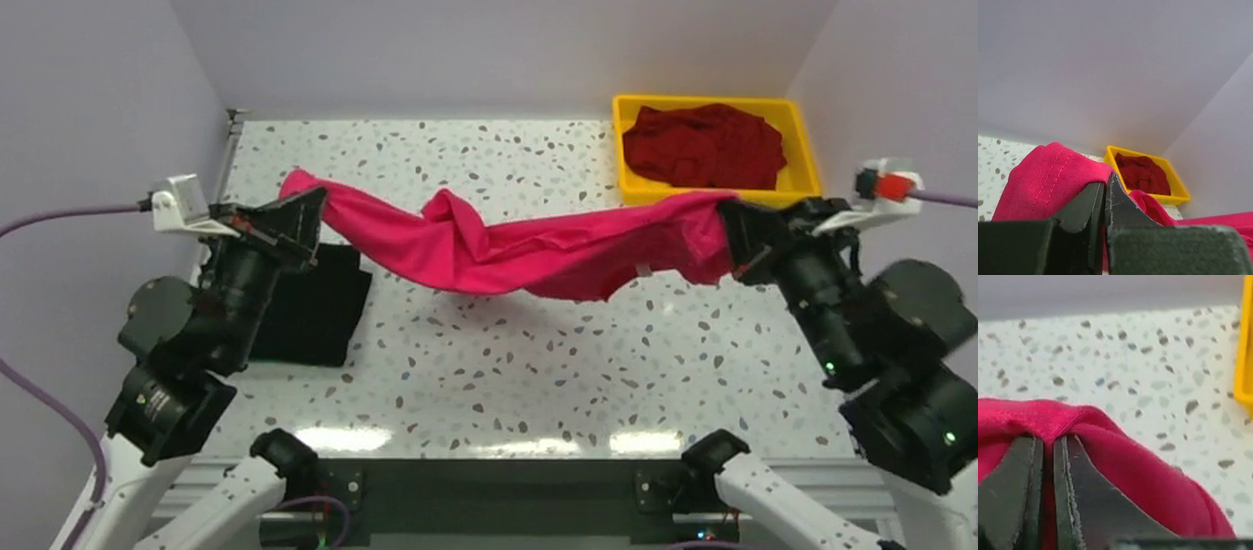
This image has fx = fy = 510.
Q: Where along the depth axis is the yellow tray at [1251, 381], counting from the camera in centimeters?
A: 70.1 centimetres.
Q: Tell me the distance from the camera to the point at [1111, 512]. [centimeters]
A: 8.5 centimetres.
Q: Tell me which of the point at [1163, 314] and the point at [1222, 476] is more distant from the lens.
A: The point at [1163, 314].
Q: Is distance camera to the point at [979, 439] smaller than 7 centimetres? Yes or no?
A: No.
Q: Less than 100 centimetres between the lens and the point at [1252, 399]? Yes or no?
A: Yes.
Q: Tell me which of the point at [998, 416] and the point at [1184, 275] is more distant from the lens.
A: The point at [1184, 275].
